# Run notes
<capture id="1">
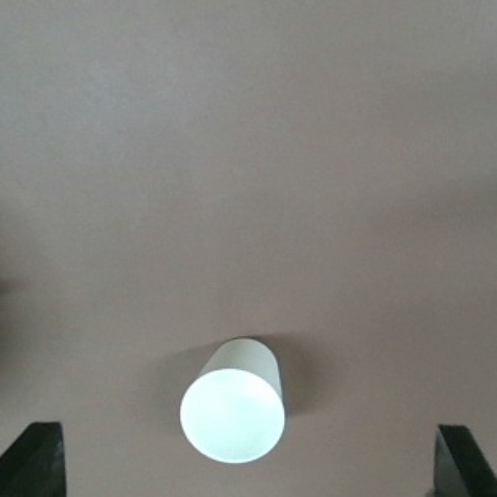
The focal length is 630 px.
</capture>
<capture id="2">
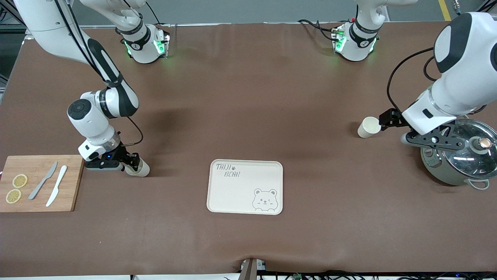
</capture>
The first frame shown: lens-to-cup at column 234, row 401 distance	0.454 m
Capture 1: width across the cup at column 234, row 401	0.072 m
